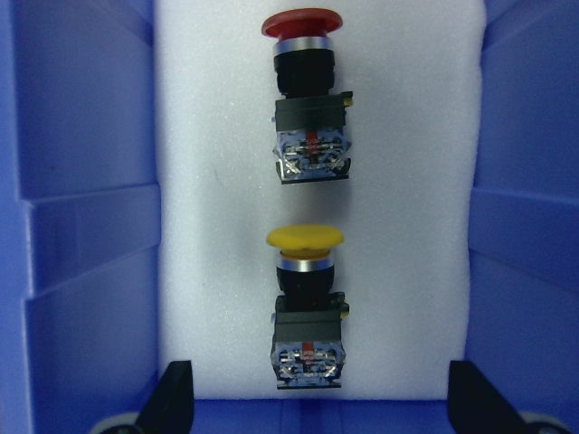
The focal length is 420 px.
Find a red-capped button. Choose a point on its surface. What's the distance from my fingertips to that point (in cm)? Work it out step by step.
Where the fingertips would meet: pixel (324, 369), depth ~ 16.0 cm
Red-capped button: pixel (312, 22), depth ~ 18.7 cm
Ahead = object depth - fingertip depth = 18.7 - 16.0 = 2.7 cm
Right of the fingertips ~ -0.3 cm
Down from the fingertips ~ -14.5 cm
Distance = sqrt(ahead**2 + right**2 + down**2) = sqrt(2.7**2 + (-0.3)**2 + (-14.5)**2) = 14.8 cm
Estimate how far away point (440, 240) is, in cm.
22.6
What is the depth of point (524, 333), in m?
0.177
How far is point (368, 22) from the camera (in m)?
0.216
